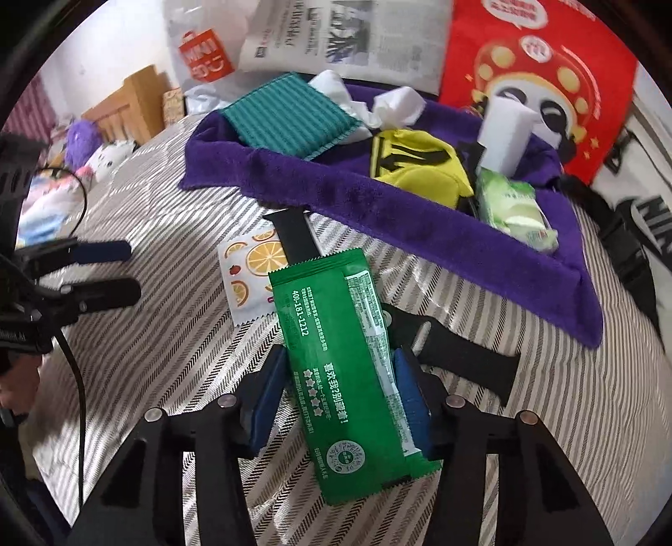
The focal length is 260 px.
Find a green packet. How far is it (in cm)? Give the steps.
Position in the image: (349, 362)
Edges: (295, 392), (392, 358)
Span in the image = √((392 - 295)² + (392 - 358)²) = 103 px
Actual span ≈ 4.7 cm
Distance from the camera = focal length · actual span / span in the image = 260 · 4.7 / 103 = 11.9 cm
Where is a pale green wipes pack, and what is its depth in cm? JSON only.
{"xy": [516, 210], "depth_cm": 13.5}
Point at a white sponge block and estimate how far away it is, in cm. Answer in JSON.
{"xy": [503, 129], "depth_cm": 14.9}
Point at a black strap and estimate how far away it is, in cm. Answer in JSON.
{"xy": [293, 235], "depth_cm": 16.2}
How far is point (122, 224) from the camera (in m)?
0.187
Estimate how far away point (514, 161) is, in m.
0.170
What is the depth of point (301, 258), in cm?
15.2
